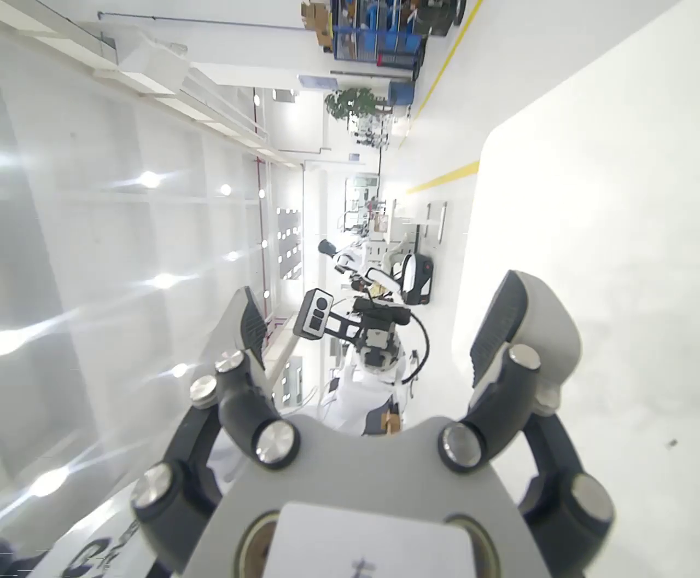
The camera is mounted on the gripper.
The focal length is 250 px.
The depth of the spot at pixel [339, 187] is 7.5m.
Out of the spot at pixel [83, 147] and the spot at pixel [272, 166], closest to the camera is the spot at pixel [83, 147].
The distance of the spot at pixel [465, 23] from the spot at pixel [161, 351] is about 6.6m.
Given the spot at pixel [161, 351] and the spot at pixel [206, 317], the farther one from the lens is the spot at pixel [206, 317].
The scene depth at the spot at pixel [465, 23] is 2.5m.
